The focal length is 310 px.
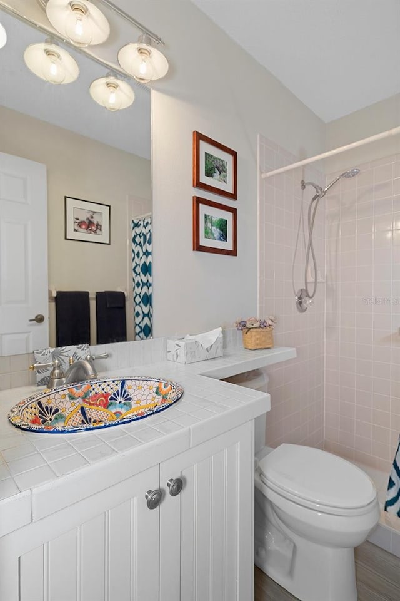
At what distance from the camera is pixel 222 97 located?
5.41ft

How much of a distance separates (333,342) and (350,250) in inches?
28.0

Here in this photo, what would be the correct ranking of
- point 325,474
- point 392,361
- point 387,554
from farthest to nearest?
point 392,361 > point 387,554 > point 325,474

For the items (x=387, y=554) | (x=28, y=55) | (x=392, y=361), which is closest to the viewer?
(x=28, y=55)

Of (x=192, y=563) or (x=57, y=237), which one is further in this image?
(x=57, y=237)

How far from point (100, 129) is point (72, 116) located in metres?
0.11

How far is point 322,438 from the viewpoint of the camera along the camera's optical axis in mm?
2451

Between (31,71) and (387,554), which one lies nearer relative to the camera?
(31,71)

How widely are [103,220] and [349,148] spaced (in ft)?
4.21

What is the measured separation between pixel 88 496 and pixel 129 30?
156cm

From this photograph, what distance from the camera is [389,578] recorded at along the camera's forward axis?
1.38 m

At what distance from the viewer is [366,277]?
225cm

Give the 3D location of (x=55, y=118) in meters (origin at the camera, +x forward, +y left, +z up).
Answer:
(1.07, 0.49, 0.62)

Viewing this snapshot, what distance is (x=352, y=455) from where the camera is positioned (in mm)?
2309

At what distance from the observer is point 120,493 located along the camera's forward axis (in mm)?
629

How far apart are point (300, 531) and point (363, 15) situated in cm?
233

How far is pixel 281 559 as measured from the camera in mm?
1343

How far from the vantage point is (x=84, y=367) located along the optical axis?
40.3 inches

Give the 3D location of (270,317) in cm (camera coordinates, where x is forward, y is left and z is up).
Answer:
(176, -40, -9)

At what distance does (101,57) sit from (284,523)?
191 centimetres

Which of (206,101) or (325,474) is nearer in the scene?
(325,474)

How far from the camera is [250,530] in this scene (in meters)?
0.97

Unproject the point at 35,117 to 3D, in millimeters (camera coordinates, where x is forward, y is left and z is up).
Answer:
(1031, 539, 600)
